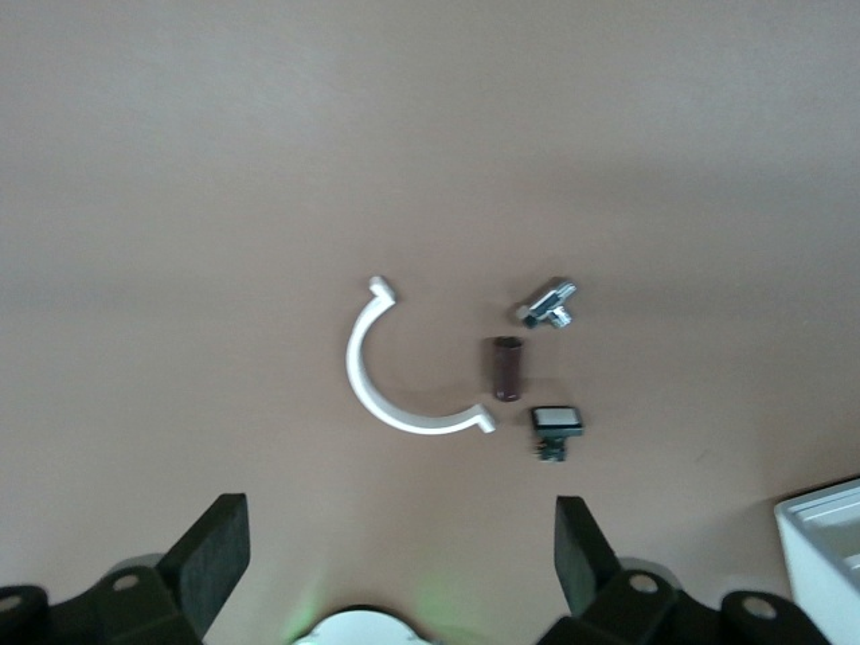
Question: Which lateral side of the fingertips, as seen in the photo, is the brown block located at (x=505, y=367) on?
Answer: right

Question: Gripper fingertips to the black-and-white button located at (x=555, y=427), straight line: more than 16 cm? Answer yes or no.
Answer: Yes.

